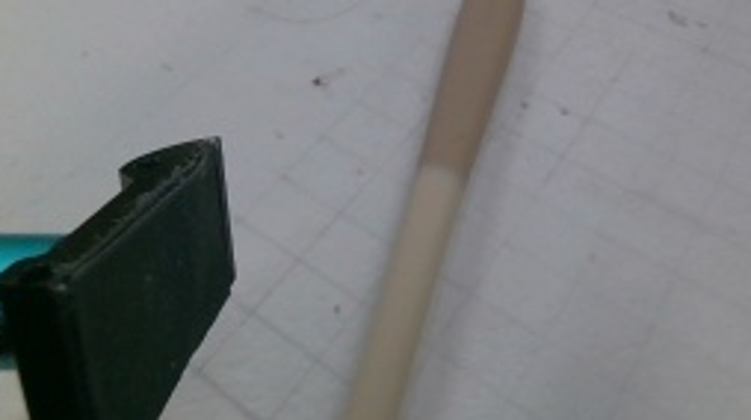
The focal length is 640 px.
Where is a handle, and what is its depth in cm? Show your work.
Position in the image: (442, 184)
Edges: (400, 218), (451, 234)
Size in the image = √((451 - 400)² + (234 - 218)²) = 53 px
Actual size ≈ 1.7 cm
Distance = focal length × actual size / size in the image = 640 × 1.7 / 53 = 20.5 cm
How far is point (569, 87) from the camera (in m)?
0.237
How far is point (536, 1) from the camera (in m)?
0.268
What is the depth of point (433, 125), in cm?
22.2
